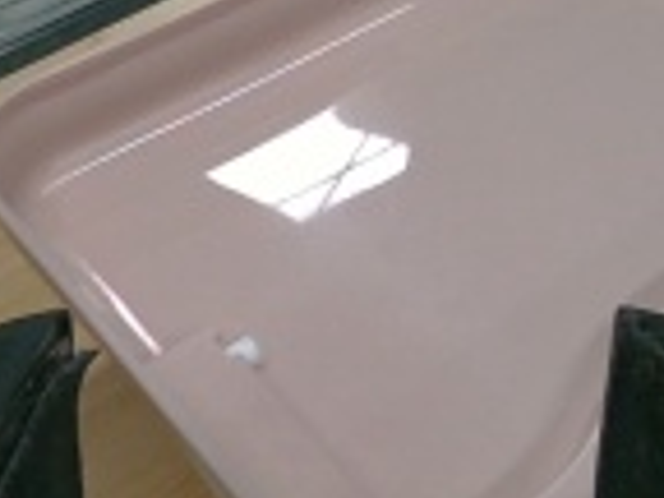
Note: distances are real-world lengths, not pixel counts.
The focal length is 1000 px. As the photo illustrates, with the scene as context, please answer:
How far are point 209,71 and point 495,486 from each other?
118 mm

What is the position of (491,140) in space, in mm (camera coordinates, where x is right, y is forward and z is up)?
(36, 239, 25)

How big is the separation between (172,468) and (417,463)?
11.3 cm

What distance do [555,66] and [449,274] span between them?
2.88 inches

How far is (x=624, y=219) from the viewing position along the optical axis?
226mm

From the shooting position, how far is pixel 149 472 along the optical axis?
0.272m

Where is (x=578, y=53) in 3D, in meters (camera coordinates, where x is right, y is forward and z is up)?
(0.061, 0.261, 0.048)

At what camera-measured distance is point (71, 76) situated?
0.716 feet

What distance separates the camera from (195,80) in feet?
0.777

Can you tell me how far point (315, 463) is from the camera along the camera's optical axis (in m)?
0.169

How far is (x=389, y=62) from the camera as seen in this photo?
25.3cm

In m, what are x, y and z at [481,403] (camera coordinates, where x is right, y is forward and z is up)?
(0.028, 0.191, -0.030)

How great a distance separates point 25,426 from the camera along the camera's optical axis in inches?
3.10

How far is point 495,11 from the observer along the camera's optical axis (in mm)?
268

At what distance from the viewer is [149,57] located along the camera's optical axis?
22.8cm
